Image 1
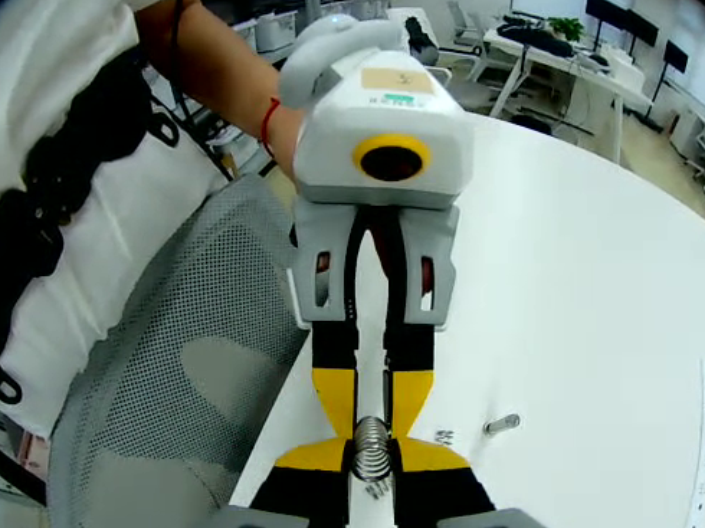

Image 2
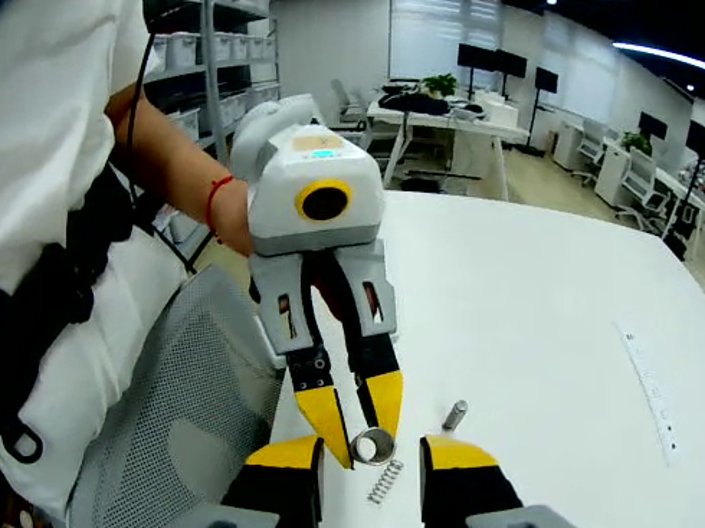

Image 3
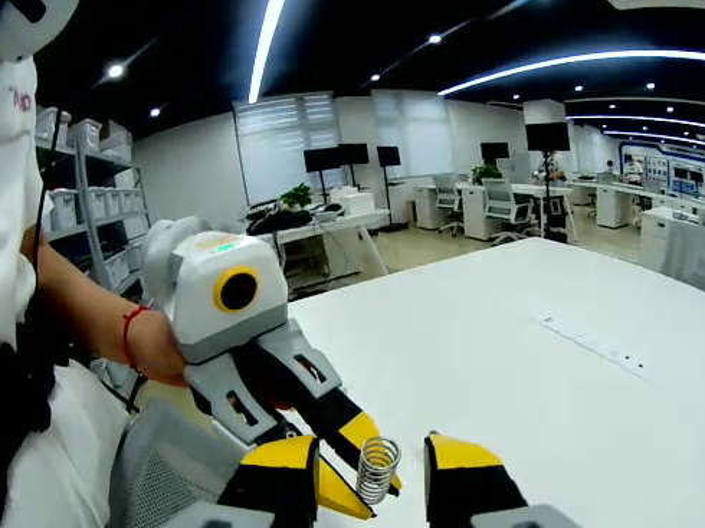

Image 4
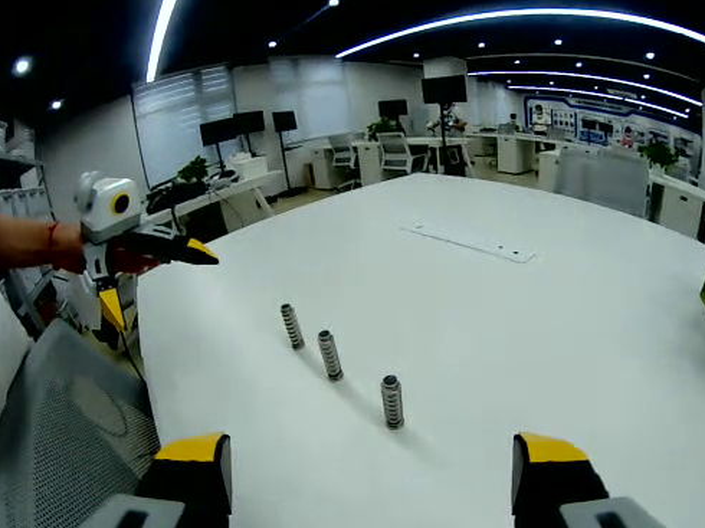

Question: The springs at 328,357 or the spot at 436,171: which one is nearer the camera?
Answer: The springs at 328,357 is nearer the lens.

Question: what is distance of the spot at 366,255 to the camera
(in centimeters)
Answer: Looks like 56.9 cm.

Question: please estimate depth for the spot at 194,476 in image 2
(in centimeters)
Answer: Maybe 23.3 cm.

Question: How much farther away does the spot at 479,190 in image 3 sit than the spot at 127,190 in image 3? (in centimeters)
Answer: 133.2 cm more distance.

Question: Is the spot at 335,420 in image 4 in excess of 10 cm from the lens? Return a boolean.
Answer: true

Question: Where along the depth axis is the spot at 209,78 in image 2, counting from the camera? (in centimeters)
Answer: Roughly 162.5 cm from the viewpoint.

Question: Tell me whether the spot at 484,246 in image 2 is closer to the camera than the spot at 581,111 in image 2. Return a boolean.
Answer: true

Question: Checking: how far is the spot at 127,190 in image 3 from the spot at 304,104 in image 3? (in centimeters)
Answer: About 314.2 cm apart.

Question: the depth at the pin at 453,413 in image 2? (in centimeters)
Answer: I'd say 27.5 cm.

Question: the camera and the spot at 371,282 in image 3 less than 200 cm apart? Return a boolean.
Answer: true

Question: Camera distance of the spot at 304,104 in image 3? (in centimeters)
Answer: About 443.7 cm.

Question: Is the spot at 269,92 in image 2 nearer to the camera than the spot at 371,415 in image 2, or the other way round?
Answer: I'd say the spot at 371,415 in image 2.

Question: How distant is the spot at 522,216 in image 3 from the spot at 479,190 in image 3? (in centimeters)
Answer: Approximately 66.0 cm.

